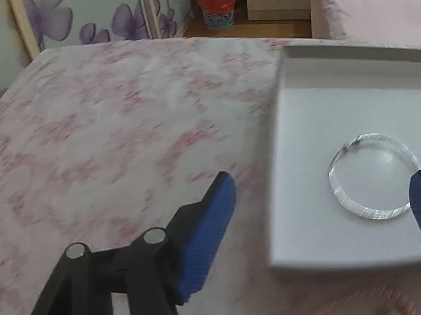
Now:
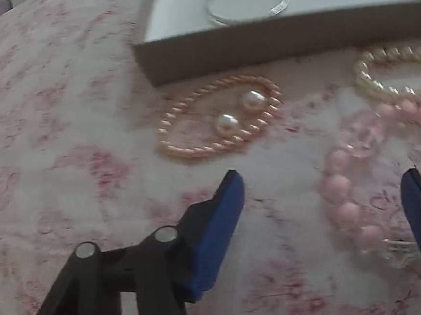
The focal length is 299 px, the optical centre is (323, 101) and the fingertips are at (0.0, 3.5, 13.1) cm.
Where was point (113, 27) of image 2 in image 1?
[209, 165]
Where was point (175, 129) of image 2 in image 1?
out of view
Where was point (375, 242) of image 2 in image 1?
out of view
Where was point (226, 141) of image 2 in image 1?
out of view
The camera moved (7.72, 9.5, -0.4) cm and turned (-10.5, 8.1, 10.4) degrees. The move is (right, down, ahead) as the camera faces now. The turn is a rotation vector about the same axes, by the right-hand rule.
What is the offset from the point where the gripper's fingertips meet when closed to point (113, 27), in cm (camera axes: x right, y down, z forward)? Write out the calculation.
Match in image 1: (209, 165)
Lens distortion: too large to triangulate
Depth ≈ 21.7 cm
Right of the camera ≈ -19.1 cm
Down from the camera ≈ -6.7 cm
Offset = (right, down, depth) − fingertips = (-19.1, -6.7, 21.7) − (0.0, 3.5, 13.1) = (-19.1, -10.2, 8.6) cm
Between the fingers? no
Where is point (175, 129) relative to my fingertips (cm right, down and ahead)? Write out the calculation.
Match in image 1: out of view, so can't triangulate
Depth ≈ 15.5 cm
Right of the camera ≈ -8.4 cm
Down from the camera ≈ 1.6 cm
Offset = (right, down, depth) − fingertips = (-8.4, 1.6, 15.5) − (0.0, 3.5, 13.1) = (-8.4, -1.9, 2.4) cm
Between the fingers? no
